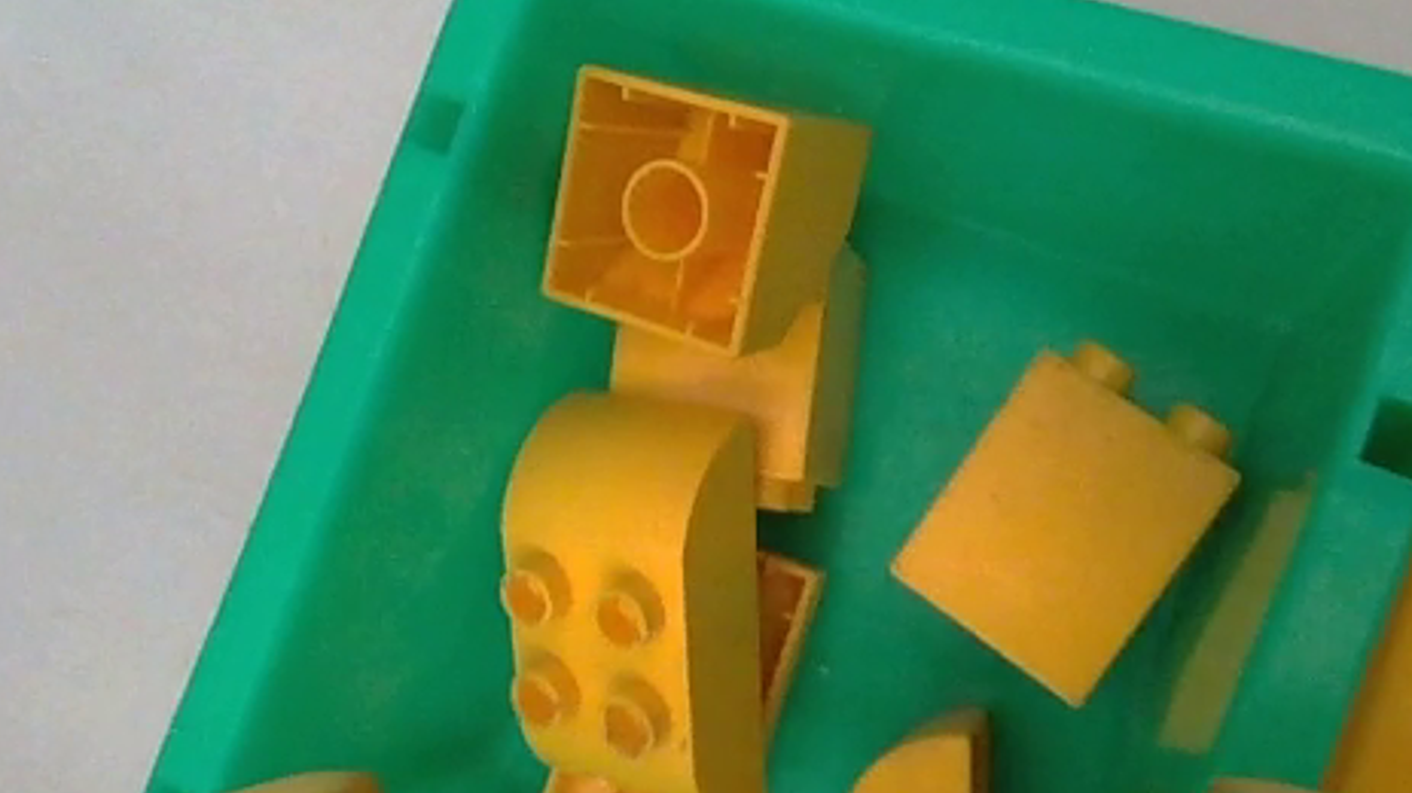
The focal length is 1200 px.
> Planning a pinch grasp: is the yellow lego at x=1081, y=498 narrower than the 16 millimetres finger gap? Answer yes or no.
No.
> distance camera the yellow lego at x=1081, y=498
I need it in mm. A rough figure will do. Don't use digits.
One hundred sixty-three millimetres.
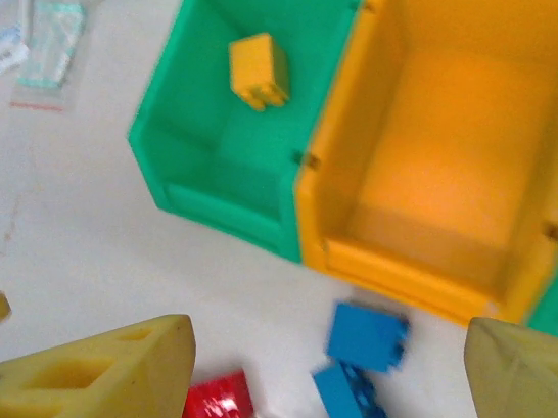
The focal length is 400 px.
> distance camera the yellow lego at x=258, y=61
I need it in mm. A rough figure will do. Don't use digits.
Two hundred seventy-nine millimetres.
